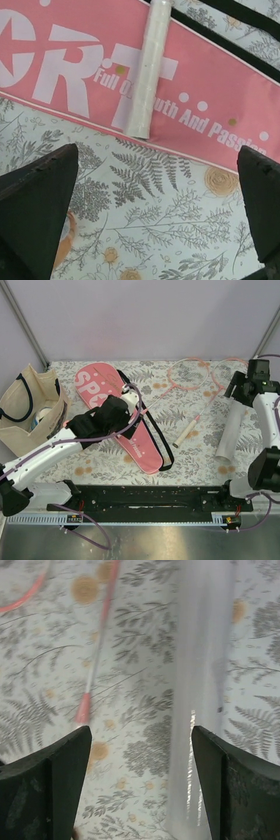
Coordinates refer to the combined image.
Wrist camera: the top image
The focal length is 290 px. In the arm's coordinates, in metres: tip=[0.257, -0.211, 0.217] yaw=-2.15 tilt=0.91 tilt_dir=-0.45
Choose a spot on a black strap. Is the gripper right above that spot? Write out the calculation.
Black strap: pixel (275, 31)
Spot straight below the gripper: (183, 135)
Offset right in the image ≈ 0.107 m
Offset up in the image ≈ 0.124 m
Image right, in the arm's axes = (cos(yaw), sin(yaw)) = (cos(-2.15), sin(-2.15)) = (-0.547, -0.837)
Image up, in the arm's axes = (-sin(yaw), cos(yaw)) = (0.837, -0.547)
Move = offset right * image right + offset up * image up = 0.107 * (-0.547, -0.837) + 0.124 * (0.837, -0.547) = (0.045, -0.157) m
Goal = tip + move = (0.257, -0.211) + (0.045, -0.157) = (0.302, -0.368) m
Length of the move = sqrt(0.045^2 + (-0.157)^2) = 0.163 m
Lined up (within 0.02 m)? 0.163 >= 0.02, so no
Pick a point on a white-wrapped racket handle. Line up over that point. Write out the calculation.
White-wrapped racket handle: pixel (148, 66)
Spot straight below the gripper: (183, 135)
Offset right in the image ≈ -0.039 m
Offset up in the image ≈ 0.077 m
Image right, in the arm's axes = (cos(yaw), sin(yaw)) = (cos(-2.15), sin(-2.15)) = (-0.547, -0.837)
Image up, in the arm's axes = (-sin(yaw), cos(yaw)) = (0.837, -0.547)
Move = offset right * image right + offset up * image up = -0.039 * (-0.547, -0.837) + 0.077 * (0.837, -0.547) = (0.086, -0.009) m
Goal = tip + move = (0.257, -0.211) + (0.086, -0.009) = (0.343, -0.220) m
Length of the move = sqrt(0.086^2 + (-0.009)^2) = 0.086 m
Already lined up (within 0.02 m)? 0.086 >= 0.02, so no
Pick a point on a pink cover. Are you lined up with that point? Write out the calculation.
Pink cover: pixel (232, 111)
Spot straight below the gripper: (183, 135)
Offset right in the image ≈ 0.056 m
Offset up in the image ≈ 0.028 m
Image right, in the arm's axes = (cos(yaw), sin(yaw)) = (cos(-2.15), sin(-2.15)) = (-0.547, -0.837)
Image up, in the arm's axes = (-sin(yaw), cos(yaw)) = (0.837, -0.547)
Move = offset right * image right + offset up * image up = 0.056 * (-0.547, -0.837) + 0.028 * (0.837, -0.547) = (-0.007, -0.062) m
Goal = tip + move = (0.257, -0.211) + (-0.007, -0.062) = (0.250, -0.273) m
Length of the move = sqrt((-0.007)^2 + (-0.062)^2) = 0.062 m
Lined up (within 0.02 m)? 0.062 >= 0.02, so no
